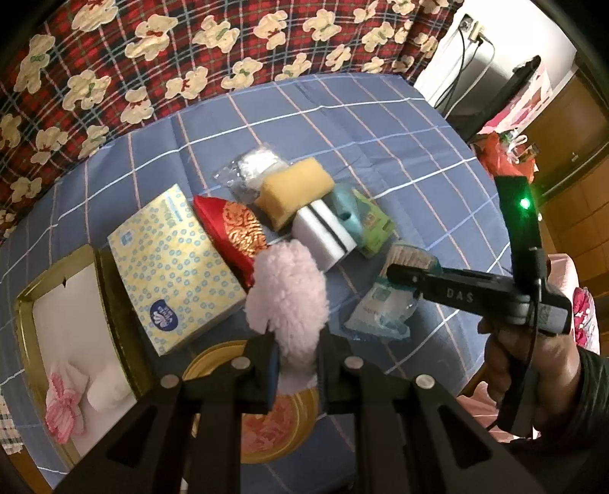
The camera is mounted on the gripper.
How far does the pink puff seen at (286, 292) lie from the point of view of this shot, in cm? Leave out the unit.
10.2
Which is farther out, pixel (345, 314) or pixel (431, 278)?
pixel (345, 314)
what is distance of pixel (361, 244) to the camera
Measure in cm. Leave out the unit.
21.0
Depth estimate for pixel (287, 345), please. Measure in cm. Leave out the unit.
9.5
